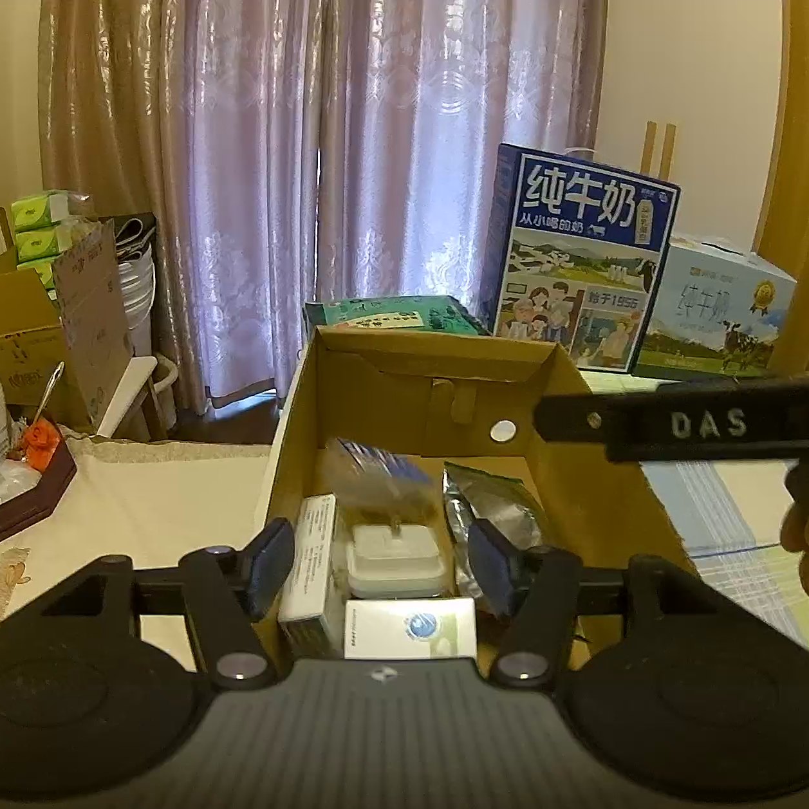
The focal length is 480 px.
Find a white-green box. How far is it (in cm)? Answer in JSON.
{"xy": [411, 628], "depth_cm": 23.8}
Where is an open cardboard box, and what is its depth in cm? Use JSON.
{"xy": [602, 504], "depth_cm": 30.4}
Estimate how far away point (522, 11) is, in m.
1.013
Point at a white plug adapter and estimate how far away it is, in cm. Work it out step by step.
Pixel: (395, 558)
Edge pixels: (347, 561), (443, 561)
Size in pixels = 443 − 347 = 96 px
Real size ≈ 6.5 cm
Depth = focal length × real size ÷ size in pixels = 480 × 6.5 ÷ 96 = 32.5 cm
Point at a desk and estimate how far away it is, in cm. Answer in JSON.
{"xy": [130, 509], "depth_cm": 71.6}
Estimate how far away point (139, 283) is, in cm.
122.9
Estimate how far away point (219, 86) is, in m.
1.128
